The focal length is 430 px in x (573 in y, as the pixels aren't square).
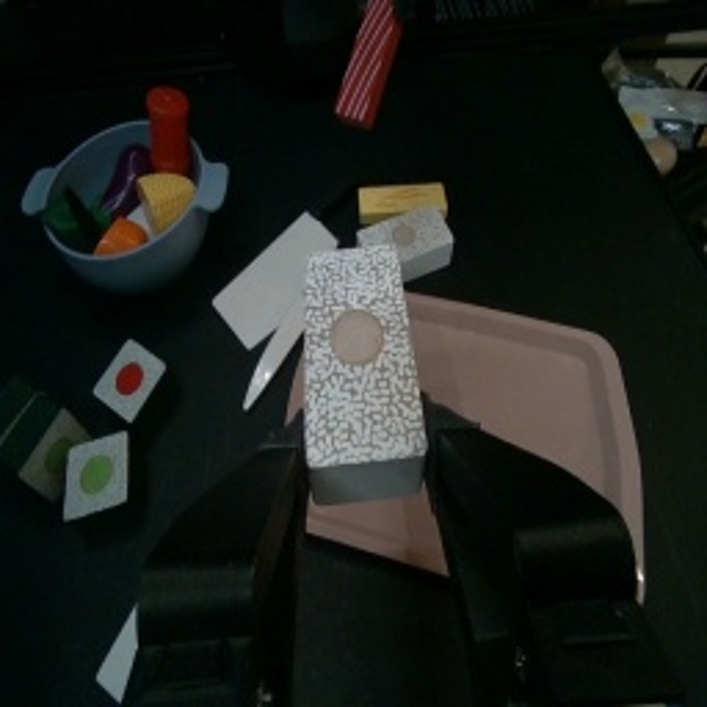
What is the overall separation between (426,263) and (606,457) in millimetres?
169

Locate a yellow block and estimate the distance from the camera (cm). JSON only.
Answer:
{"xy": [401, 202], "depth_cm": 38.1}

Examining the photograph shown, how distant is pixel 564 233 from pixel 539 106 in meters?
0.14

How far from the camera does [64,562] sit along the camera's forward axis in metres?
0.28

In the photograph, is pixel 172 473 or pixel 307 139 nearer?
pixel 172 473

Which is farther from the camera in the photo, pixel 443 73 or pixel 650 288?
pixel 443 73

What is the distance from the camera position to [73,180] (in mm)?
360

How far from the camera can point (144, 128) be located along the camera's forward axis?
37.2 centimetres

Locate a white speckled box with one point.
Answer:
(360,374)

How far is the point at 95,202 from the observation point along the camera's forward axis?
1.223 ft

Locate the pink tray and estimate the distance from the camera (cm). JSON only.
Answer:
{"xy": [567, 418], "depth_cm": 30.5}

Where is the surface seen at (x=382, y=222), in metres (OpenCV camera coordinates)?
(0.023, -0.085, 0.366)

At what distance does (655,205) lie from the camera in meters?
0.40

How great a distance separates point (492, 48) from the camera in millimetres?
514

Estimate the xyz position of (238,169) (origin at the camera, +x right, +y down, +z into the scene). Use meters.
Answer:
(-0.115, -0.140, 0.429)

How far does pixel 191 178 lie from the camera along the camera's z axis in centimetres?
36.7

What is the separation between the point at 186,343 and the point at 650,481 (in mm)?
344

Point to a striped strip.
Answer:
[368,64]

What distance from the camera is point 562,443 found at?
11.73 inches
